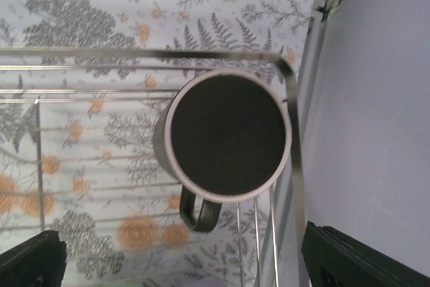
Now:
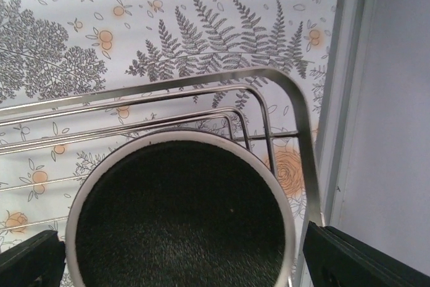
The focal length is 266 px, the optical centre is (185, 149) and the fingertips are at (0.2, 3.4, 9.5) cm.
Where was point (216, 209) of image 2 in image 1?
[248, 118]
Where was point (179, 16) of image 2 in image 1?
[200, 25]
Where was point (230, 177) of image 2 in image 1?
[258, 100]
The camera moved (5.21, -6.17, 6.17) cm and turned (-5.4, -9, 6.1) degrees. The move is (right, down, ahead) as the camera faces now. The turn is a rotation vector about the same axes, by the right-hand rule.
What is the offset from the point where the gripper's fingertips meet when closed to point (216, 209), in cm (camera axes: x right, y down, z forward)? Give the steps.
In image 1: (248, 118)
Lens distortion: small
With the camera's turn undone = (248, 118) rotated by (5.4, 9, -6.1) degrees = (290, 81)
Parallax in y = 81 - 209 = -128 px
Pixels from centre = 81 - 149 = -68 px
Depth = (focal length * move down - pixels from centre * move ahead) / parallax = (266 * (-6.17) - (-68) * 6.17) / (-128) = (-1641.22 - (-419.56)) / (-128) = -1221.66 / (-128) = 9.5 cm
Right of the camera = (x - centre x) * depth / focal length = (216 - 185) * 9.5 / 266 = 1.1 cm
Down from the camera = (y - centre y) * depth / focal length = (209 - 149) * 9.5 / 266 = 2.1 cm
From the fingertips = (right, down, depth) - fingertips = (1.1, 2.1, 9.5) - (0.2, 3.4, 9.5) = (0.9, -1.3, 0.0) cm
Would closing now pinch that exact spot? maybe
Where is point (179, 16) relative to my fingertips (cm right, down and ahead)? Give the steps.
In image 1: (200, 25)
Lens distortion: small
With the camera's turn undone = (200, 25) rotated by (5.4, 9, -6.1) degrees = (229, -13)
Parallax in x = 229 - 179 = 50 px
Pixels from centre = 229 - 185 = 44 px
Depth = (focal length * move right - pixels from centre * move ahead) / parallax = (266 * 5.21 - 44 * 6.17) / 50 = (1385.86 - 271.48) / 50 = 1114.38 / 50 = 22.3 cm
Right of the camera = (x - centre x) * depth / focal length = (179 - 185) * 22.3 / 266 = -0.5 cm
Down from the camera = (y - centre y) * depth / focal length = (16 - 149) * 22.3 / 266 = -11.2 cm
From the fingertips = (right, down, depth) - fingertips = (-0.5, -11.2, 22.3) - (0.2, 3.4, 9.5) = (-0.7, -14.6, 12.8) cm
Would closing now pinch that exact spot? no
